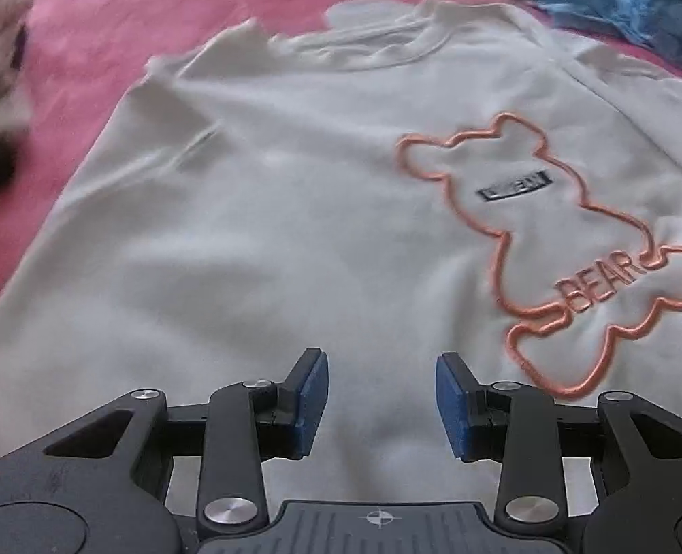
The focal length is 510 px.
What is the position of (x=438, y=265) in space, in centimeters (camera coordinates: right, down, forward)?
(4.4, -0.5, 22.5)

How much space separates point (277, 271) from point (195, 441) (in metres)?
0.131

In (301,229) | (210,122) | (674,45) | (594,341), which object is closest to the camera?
(594,341)

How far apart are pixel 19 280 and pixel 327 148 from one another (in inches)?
6.84

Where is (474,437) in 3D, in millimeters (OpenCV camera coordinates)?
(26, 33, 97)

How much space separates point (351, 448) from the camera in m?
0.171

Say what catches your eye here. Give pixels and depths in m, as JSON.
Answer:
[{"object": "pale grey cotton T-shirt", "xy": [312, 205], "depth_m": 0.244}]

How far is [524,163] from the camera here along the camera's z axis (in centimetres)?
27.3

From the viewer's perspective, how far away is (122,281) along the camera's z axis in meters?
0.211

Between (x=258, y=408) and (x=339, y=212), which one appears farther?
(x=339, y=212)

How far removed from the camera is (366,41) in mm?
362

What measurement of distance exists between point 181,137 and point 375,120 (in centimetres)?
11.4

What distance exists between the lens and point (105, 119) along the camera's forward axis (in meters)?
0.296

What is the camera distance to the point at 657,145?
11.45 inches

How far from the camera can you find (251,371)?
0.189m

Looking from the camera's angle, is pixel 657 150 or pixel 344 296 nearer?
pixel 344 296

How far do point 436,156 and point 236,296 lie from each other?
0.136 metres

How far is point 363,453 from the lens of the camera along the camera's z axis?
170mm
